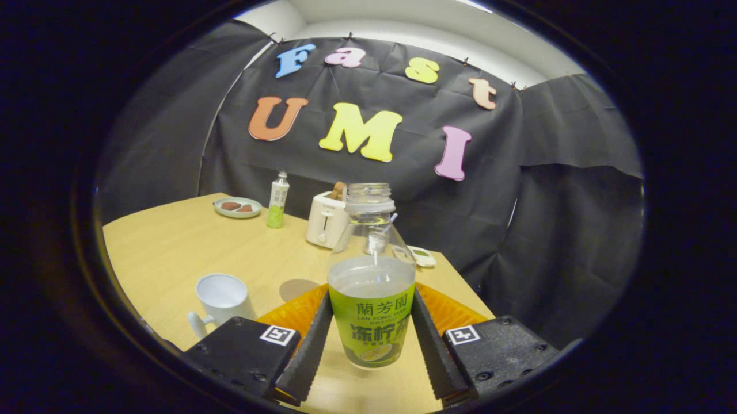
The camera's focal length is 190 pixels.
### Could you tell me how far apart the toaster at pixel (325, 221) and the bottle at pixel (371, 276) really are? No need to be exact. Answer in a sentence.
As the crow flies, the toaster at pixel (325, 221) to the bottle at pixel (371, 276) is 41 cm.

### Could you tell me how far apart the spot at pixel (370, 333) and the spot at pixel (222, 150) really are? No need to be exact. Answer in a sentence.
As the crow flies, the spot at pixel (370, 333) to the spot at pixel (222, 150) is 108 cm.

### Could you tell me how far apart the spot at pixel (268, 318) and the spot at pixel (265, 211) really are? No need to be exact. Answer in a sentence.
As the crow flies, the spot at pixel (268, 318) to the spot at pixel (265, 211) is 69 cm.

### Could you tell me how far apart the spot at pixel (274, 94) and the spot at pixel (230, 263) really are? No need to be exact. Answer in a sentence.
As the crow flies, the spot at pixel (274, 94) to the spot at pixel (230, 263) is 92 cm.

